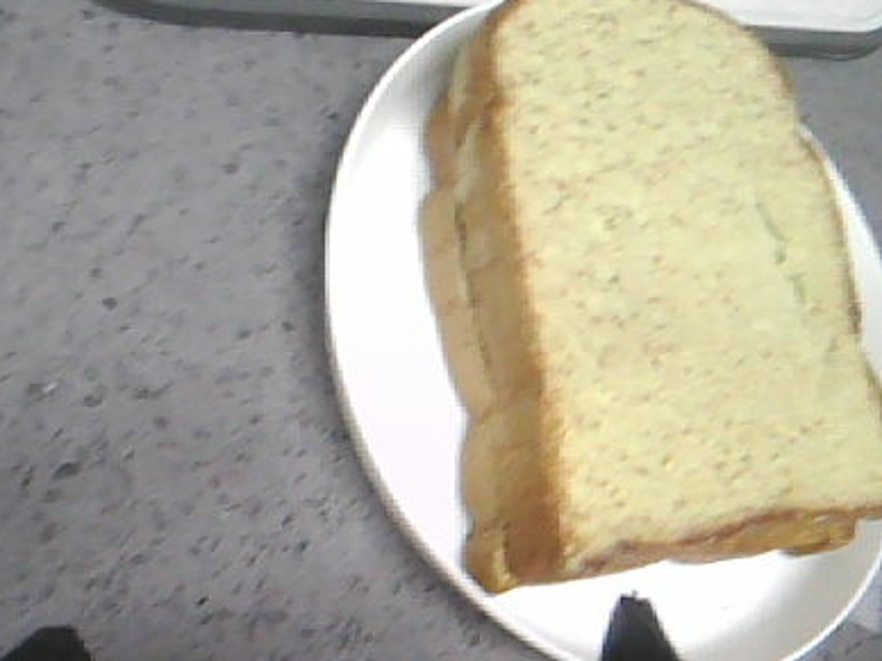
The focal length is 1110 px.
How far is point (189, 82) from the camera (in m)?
0.269
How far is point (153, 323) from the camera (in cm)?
25.0
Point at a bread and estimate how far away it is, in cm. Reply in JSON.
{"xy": [635, 232], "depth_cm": 26.3}
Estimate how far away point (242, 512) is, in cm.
24.8
